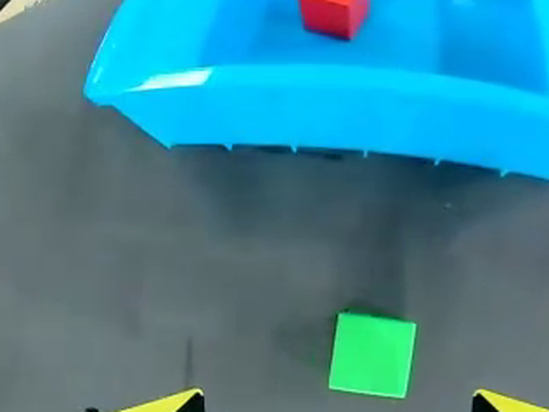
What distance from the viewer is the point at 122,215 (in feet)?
0.653

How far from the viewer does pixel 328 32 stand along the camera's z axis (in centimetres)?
18.9

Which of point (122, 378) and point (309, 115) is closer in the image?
point (309, 115)

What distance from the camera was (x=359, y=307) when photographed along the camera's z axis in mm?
155

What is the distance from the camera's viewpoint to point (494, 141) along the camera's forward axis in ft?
0.412

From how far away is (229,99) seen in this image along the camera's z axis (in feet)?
0.434

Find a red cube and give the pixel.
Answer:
[335,0]

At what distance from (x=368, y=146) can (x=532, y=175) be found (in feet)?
0.276

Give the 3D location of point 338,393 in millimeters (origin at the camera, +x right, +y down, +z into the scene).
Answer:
(27, 84, 147)

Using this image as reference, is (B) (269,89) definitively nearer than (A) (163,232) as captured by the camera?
Yes

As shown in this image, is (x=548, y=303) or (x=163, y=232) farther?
(x=163, y=232)

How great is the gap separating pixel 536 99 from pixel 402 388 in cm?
11.3

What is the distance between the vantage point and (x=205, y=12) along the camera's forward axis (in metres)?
0.204

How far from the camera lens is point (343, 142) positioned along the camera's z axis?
0.164m

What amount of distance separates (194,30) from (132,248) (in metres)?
0.129

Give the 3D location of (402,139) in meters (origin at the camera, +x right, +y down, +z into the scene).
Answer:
(0.053, -0.030, 0.148)

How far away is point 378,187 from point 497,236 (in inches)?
2.43

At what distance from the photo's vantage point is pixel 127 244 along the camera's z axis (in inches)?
7.62
